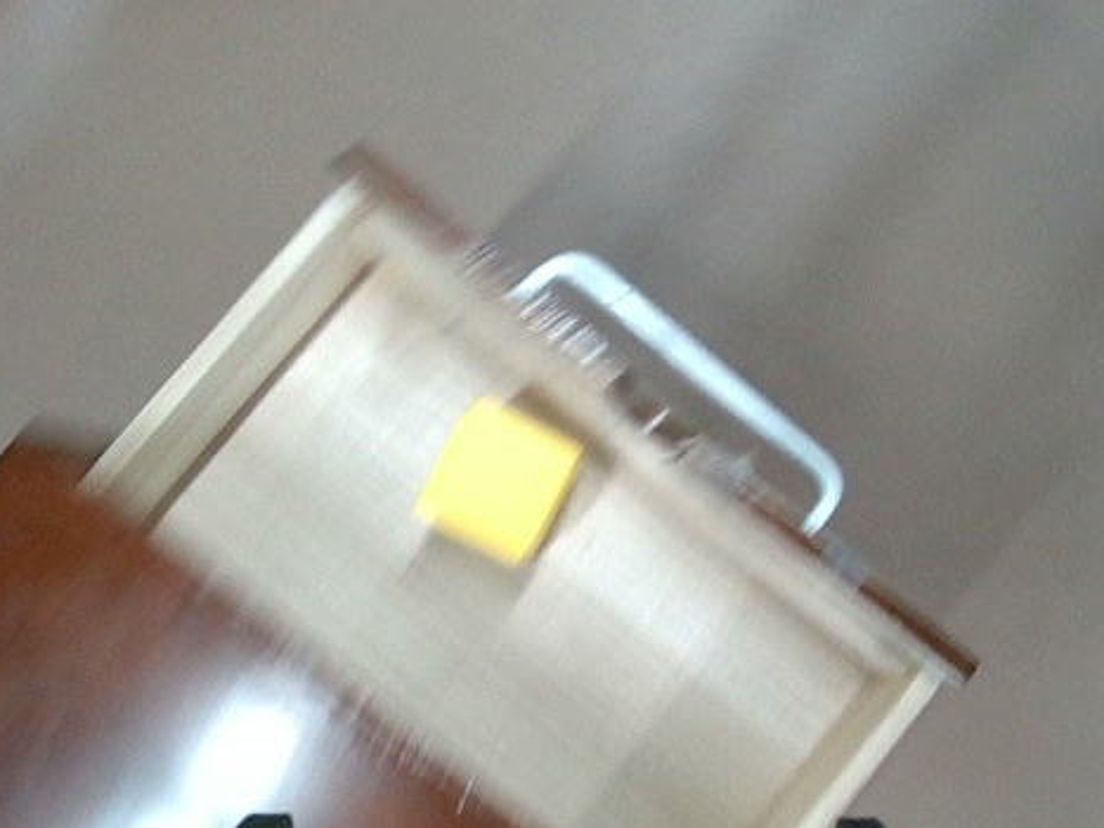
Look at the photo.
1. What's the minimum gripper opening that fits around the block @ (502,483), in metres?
0.059 metres
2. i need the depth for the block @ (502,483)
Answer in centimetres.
41.3 centimetres
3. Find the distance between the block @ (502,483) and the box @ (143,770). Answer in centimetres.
18.1 centimetres
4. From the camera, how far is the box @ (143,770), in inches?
12.9 inches
